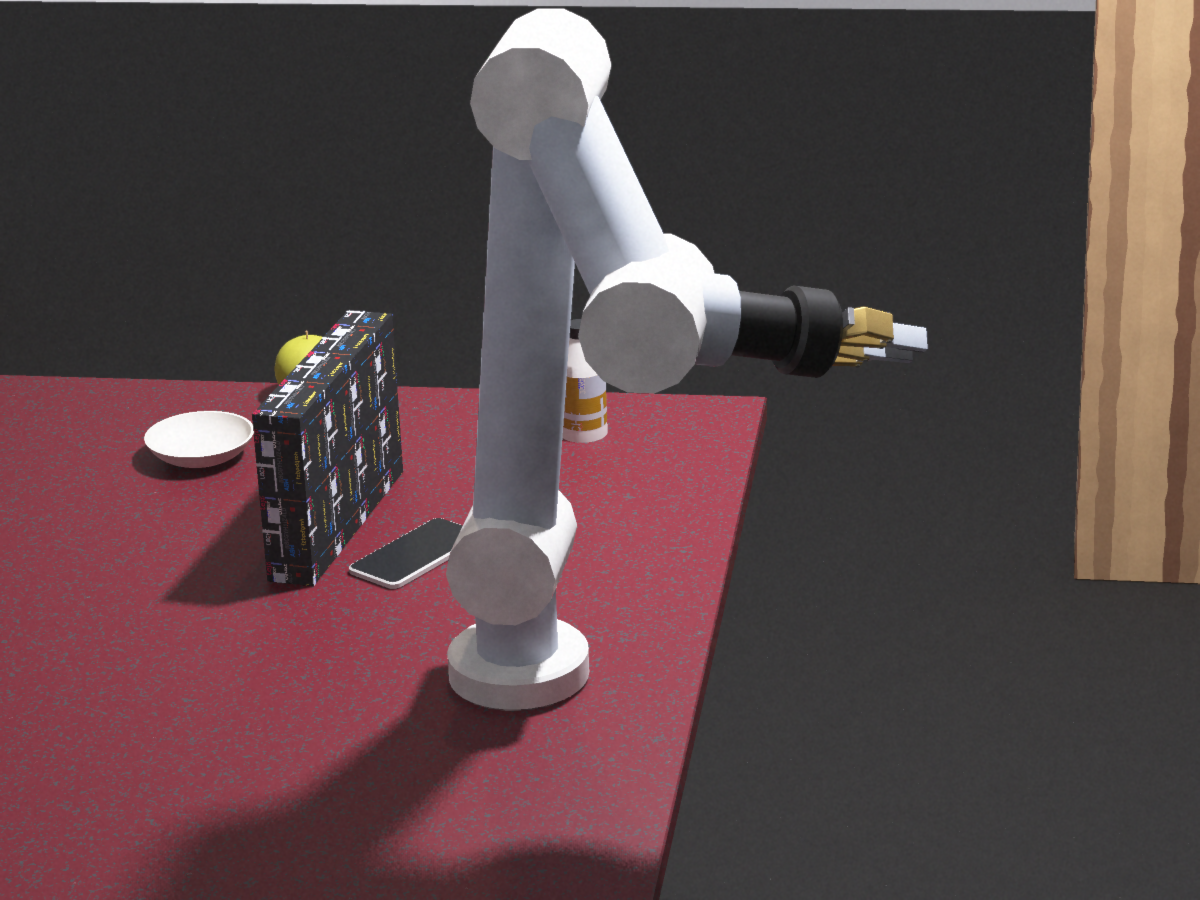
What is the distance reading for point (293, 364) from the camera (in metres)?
3.47

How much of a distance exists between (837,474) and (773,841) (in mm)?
1188

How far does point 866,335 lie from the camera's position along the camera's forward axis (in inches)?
102.62

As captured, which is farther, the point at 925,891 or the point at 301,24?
the point at 301,24

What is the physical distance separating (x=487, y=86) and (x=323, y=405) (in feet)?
1.95

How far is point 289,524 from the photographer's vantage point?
3060 millimetres

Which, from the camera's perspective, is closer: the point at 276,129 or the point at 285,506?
the point at 285,506

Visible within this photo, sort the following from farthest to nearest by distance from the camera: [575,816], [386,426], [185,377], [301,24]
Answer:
1. [301,24]
2. [185,377]
3. [386,426]
4. [575,816]

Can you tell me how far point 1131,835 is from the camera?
161.08 inches

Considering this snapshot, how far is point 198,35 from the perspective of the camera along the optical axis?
7688mm

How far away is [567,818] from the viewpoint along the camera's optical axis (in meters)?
2.66

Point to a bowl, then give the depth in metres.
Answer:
(199,438), 3.418 metres

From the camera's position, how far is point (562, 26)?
8.573 ft

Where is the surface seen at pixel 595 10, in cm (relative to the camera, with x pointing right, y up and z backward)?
(-1.2, 117.0, -777.0)

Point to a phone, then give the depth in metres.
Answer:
[409,555], 3.124 metres

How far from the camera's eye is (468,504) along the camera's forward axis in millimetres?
3250

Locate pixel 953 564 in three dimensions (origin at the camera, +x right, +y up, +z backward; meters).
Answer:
(0.587, -0.190, -4.845)

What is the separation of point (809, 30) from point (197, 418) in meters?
4.37

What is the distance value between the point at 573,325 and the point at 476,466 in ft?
1.95
